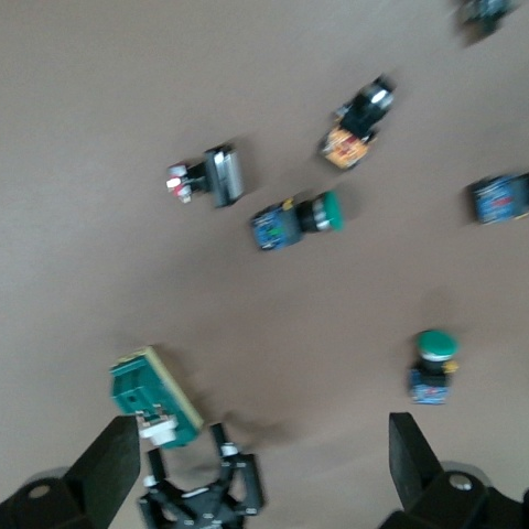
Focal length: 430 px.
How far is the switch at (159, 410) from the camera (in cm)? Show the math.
Actual size ≈ 12.3 cm
Edge pixels: (122, 358), (184, 446)
Apparent size = sqrt((184 - 122)^2 + (446 - 358)^2) = 108 px
Depth = focal length * actual size / apparent size = 430 * 12.3 / 108 = 49.0 cm
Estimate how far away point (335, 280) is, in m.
0.43
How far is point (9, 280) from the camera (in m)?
0.45
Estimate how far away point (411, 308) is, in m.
0.44
